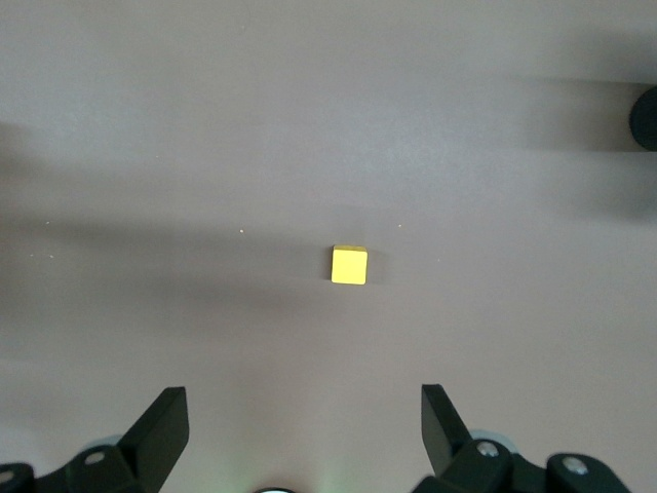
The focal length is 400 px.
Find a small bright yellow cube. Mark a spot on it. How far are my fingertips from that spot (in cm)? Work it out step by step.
Where the fingertips would meet: at (304, 392), depth ≈ 16.4 cm
Small bright yellow cube: at (350, 259), depth ≈ 57.4 cm
Forward = object depth - fingertip depth = 57.4 - 16.4 = 41.0 cm
Right of the fingertips ≈ 3.9 cm
Down from the fingertips ≈ -4.4 cm
Total distance = sqrt(forward^2 + right^2 + down^2) = sqrt(41.0^2 + 3.9^2 + (-4.4)^2) = 41.4 cm
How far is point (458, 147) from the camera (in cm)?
59.6
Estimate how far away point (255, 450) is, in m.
0.688
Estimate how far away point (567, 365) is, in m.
0.643
